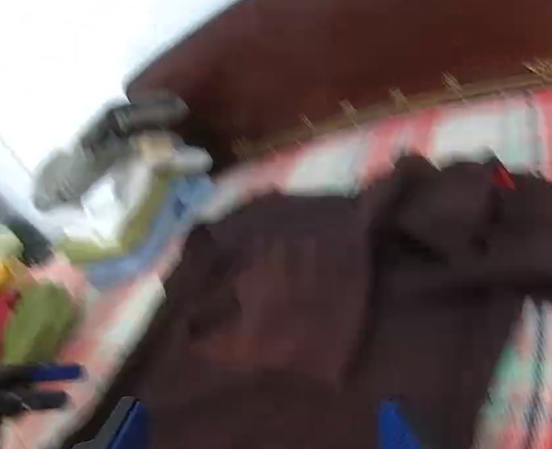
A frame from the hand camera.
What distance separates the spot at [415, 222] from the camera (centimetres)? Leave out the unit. 24.4
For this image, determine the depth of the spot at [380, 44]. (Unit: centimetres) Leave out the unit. 43.0
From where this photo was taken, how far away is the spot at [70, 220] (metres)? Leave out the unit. 0.533
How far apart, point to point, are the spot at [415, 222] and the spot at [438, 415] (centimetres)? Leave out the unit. 12.0
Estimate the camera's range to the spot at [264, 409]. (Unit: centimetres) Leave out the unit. 22.4
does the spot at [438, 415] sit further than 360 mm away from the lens nope
